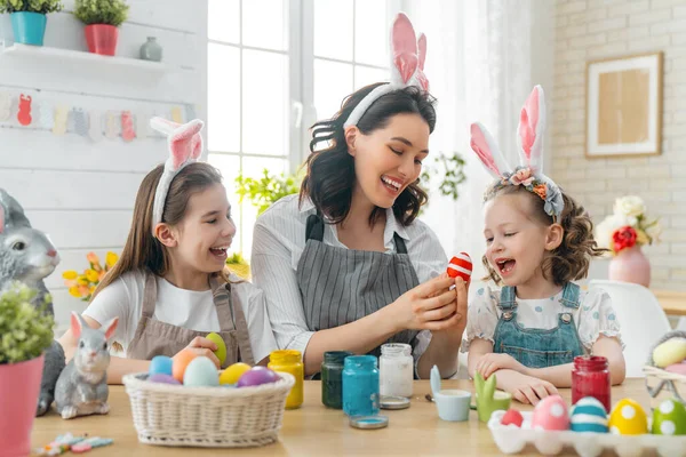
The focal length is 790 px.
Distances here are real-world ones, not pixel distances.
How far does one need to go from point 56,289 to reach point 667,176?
381 centimetres

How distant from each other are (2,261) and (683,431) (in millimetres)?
1178

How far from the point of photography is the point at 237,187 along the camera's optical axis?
4008 millimetres

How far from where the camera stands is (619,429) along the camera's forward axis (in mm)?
1221

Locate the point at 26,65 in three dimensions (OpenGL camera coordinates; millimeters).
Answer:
(-1253, 646, -3121)

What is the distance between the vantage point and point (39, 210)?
126 inches

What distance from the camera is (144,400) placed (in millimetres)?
1255

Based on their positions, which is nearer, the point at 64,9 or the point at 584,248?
the point at 584,248

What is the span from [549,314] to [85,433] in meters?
1.19

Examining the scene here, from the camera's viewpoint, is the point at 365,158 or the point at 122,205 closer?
the point at 365,158

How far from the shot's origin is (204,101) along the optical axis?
3.75 meters

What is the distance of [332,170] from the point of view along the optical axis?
7.18ft

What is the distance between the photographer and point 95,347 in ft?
4.46

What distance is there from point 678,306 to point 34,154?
2875 mm

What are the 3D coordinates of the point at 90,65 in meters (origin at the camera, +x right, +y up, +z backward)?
(-1.06, 0.68, -3.30)

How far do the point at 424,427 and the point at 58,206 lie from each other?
2.34 metres

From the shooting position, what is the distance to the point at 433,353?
2.04 meters

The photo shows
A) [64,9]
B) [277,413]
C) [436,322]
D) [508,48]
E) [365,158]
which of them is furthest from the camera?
[508,48]

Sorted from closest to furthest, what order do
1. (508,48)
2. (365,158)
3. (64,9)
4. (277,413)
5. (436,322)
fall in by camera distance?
(277,413) < (436,322) < (365,158) < (64,9) < (508,48)

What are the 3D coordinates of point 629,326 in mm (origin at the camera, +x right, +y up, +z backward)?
(1206, -412, -3314)

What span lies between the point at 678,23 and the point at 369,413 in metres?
4.47

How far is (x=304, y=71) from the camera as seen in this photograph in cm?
438
